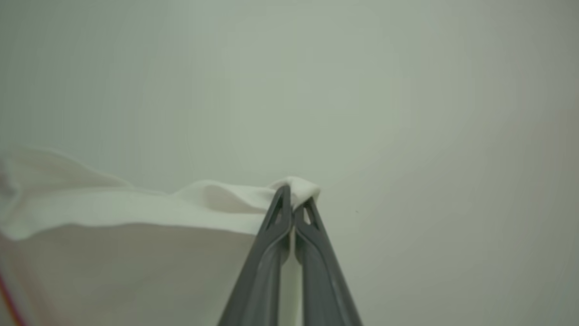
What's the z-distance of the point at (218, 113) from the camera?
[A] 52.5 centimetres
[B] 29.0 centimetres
A
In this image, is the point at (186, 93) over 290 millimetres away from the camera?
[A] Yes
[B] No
A
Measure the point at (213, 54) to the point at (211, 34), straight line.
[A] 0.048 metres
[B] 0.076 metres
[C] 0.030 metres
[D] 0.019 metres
A
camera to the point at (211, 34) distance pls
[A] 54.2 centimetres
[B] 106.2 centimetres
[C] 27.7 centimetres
A
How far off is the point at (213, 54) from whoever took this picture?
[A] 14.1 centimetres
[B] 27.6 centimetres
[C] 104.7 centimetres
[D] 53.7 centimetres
D
